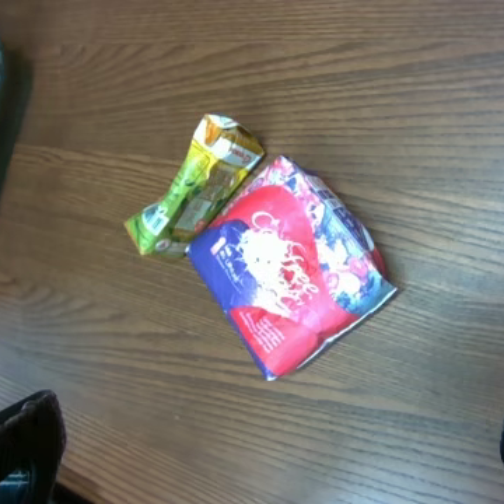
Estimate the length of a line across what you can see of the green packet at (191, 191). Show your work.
Real size ~ 13.7 cm
Endpoints: (146, 254), (240, 126)
Apparent size = sqrt((240 - 146)**2 + (254 - 126)**2) = 159 px
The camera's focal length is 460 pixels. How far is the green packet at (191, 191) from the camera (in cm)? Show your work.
Depth = focal length * real size / apparent size = 460 * 13.7 / 159 = 39.6 cm
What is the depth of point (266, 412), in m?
0.398
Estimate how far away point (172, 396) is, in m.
0.441
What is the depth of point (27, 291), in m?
0.539
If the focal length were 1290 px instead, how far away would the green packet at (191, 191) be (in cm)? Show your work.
Depth = focal length * real size / apparent size = 1290 * 13.7 / 159 = 111.2 cm
